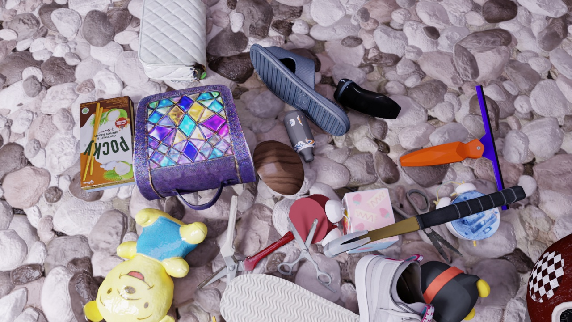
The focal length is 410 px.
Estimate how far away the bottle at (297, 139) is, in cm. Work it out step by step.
Edge pixels: (291, 110), (310, 162)
Physical size across the view ≈ 11.0 cm
Apparent size = √((310 - 291)² + (162 - 110)²) = 55 px
Distance = focal length · physical size / apparent size = 410 · 11.0 / 55 = 82.0 cm
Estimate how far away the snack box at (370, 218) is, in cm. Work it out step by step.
Edge pixels: (363, 190), (373, 250)
Physical size across the view ≈ 11.1 cm
Apparent size = √((373 - 363)² + (250 - 190)²) = 61 px
Distance = focal length · physical size / apparent size = 410 · 11.1 / 61 = 74.6 cm
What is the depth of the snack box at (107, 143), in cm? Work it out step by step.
Edge pixels: (105, 99), (105, 189)
Physical size across the view ≈ 18.2 cm
Apparent size = 189 - 99 = 90 px
Distance = focal length · physical size / apparent size = 410 · 18.2 / 90 = 82.9 cm
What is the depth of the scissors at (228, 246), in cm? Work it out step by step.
Edge pixels: (235, 196), (200, 288)
Physical size across the view ≈ 18.2 cm
Apparent size = √((235 - 200)² + (288 - 196)²) = 98 px
Distance = focal length · physical size / apparent size = 410 · 18.2 / 98 = 76.1 cm
